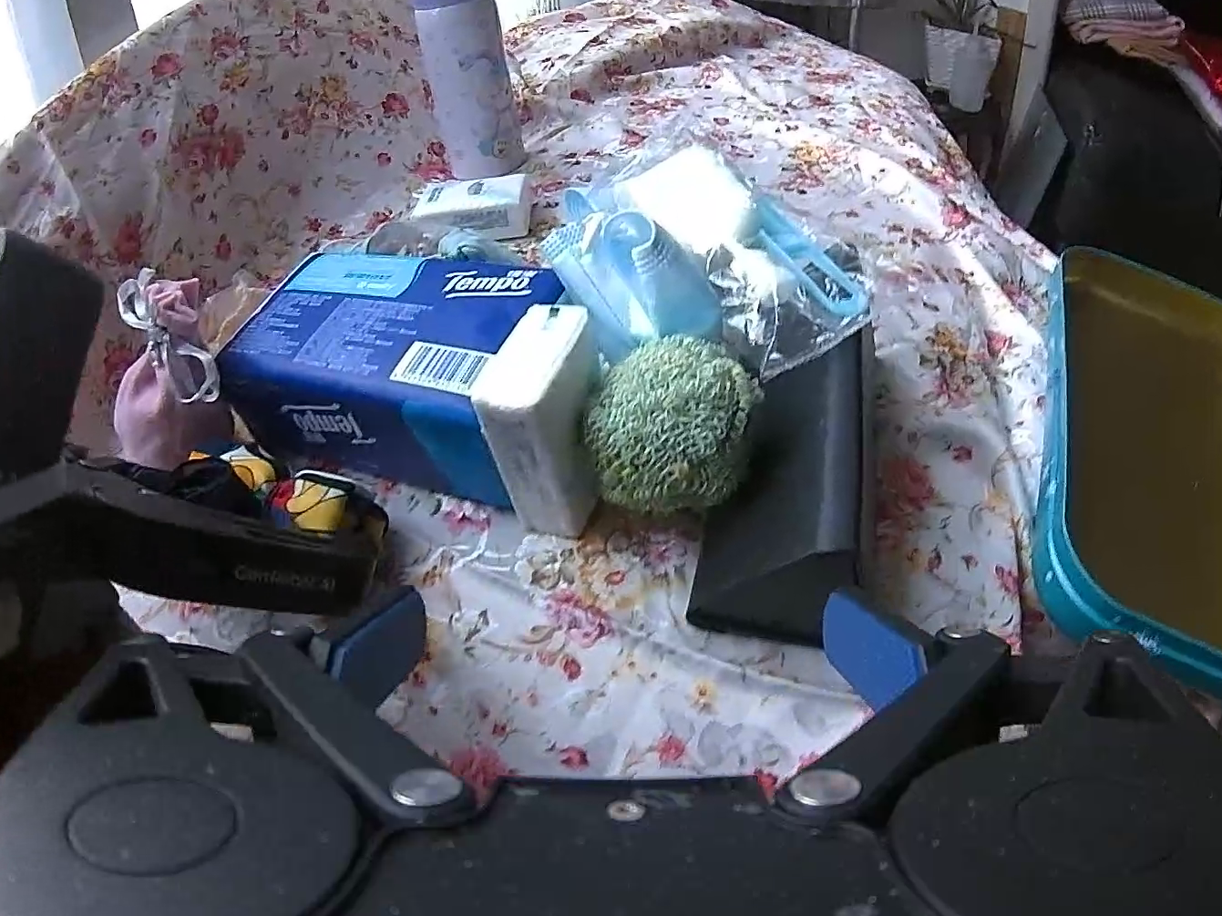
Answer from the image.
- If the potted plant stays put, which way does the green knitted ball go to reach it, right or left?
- Right
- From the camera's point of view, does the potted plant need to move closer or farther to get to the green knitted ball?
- Closer
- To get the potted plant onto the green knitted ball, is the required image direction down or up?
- Down
